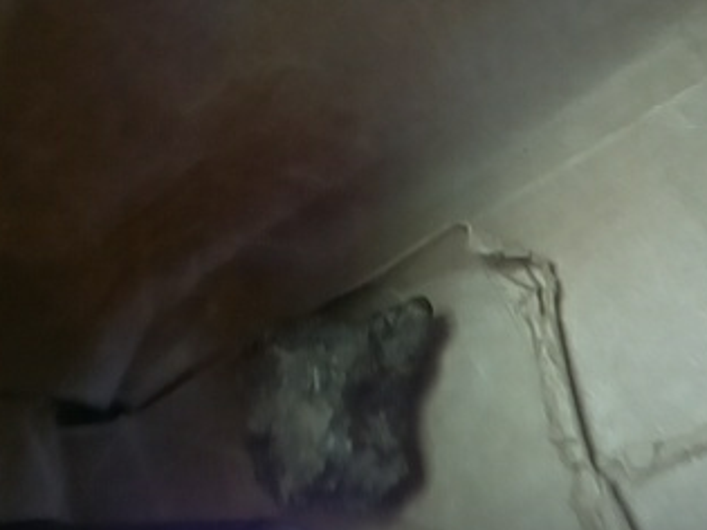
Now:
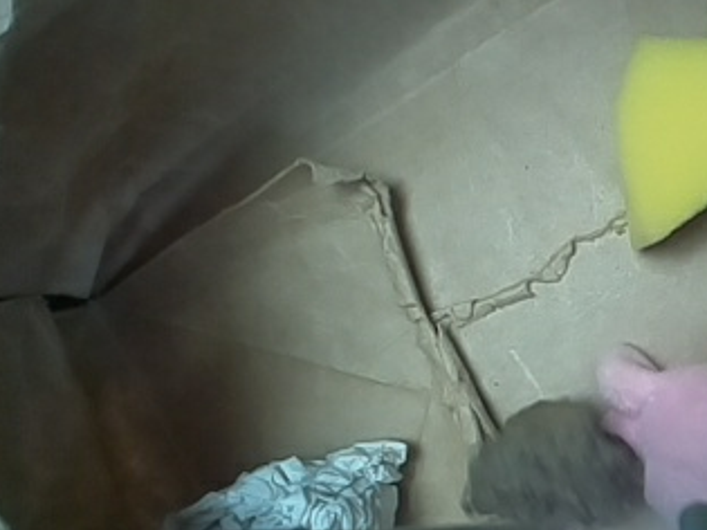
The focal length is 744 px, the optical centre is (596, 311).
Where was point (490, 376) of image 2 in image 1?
out of view
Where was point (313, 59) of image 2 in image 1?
[453, 110]
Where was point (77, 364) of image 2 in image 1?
[88, 504]
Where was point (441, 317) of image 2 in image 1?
[607, 467]
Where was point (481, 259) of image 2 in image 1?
[669, 383]
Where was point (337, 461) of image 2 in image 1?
out of view
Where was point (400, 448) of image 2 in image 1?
out of view
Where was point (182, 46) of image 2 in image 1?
[288, 68]
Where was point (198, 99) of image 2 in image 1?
[299, 153]
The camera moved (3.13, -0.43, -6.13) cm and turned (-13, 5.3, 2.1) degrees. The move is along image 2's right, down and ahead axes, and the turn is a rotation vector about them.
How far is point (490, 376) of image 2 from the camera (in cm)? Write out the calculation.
Match in image 1: out of view, so can't triangulate
Depth ≈ 19.8 cm
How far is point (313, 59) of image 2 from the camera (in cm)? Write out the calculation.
Match in image 1: (453, 110)
Lens distortion: small
Corrected for the turn = (453, 110) rotated by (13, -5.3, -2.1) degrees = (351, -87)
Disparity in y = -87 - 59 = -146 px
Pixels from centre = -87 - 311 = -398 px
Depth = (focal length × move down - pixels from centre × move ahead) / disparity = (744 × (-0.43) - (-398) × (-6.13)) / (-146) = (-319.92 - 2439.74) / (-146) = -2759.66 / (-146) = 18.9 cm
